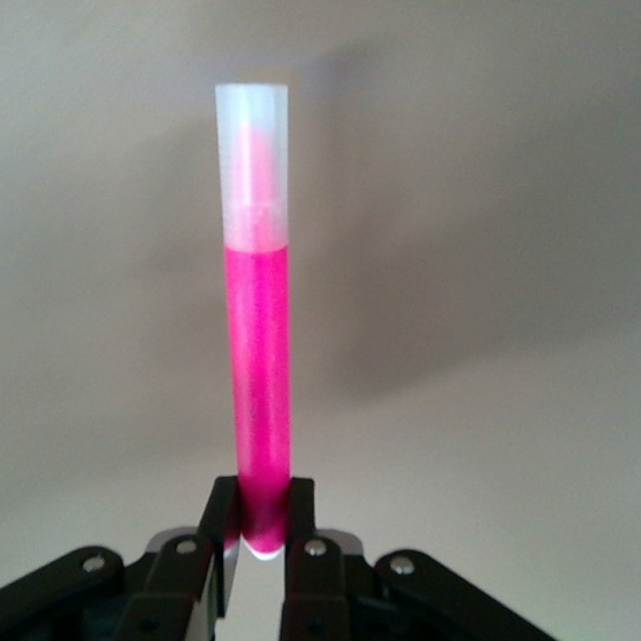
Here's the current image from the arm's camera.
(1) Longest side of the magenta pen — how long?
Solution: That's around 12.7 cm.
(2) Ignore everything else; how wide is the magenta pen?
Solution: I'd put it at 1.5 cm.
